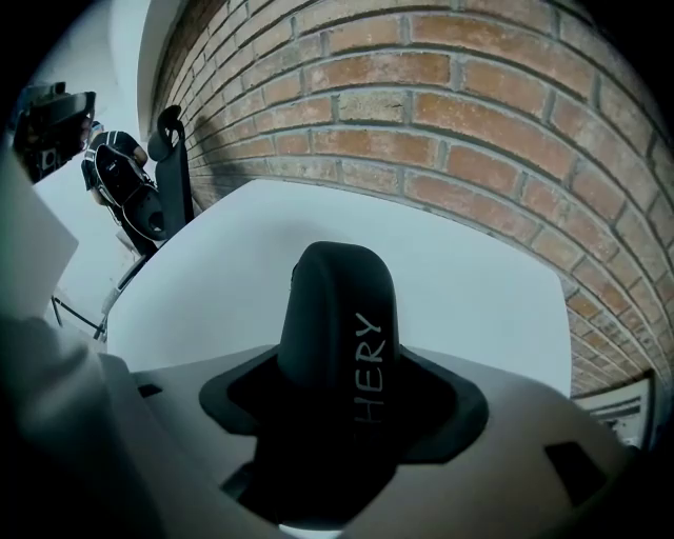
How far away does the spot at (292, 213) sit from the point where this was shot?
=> About 29.3 centimeters.
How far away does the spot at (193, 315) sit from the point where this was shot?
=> About 17.4 centimeters.
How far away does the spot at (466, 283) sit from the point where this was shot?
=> About 17.0 centimeters.
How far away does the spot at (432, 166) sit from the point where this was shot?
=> About 19.8 centimeters.
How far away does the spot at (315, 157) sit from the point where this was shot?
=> About 29.8 centimeters.
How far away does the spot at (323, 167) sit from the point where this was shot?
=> About 30.7 centimeters.
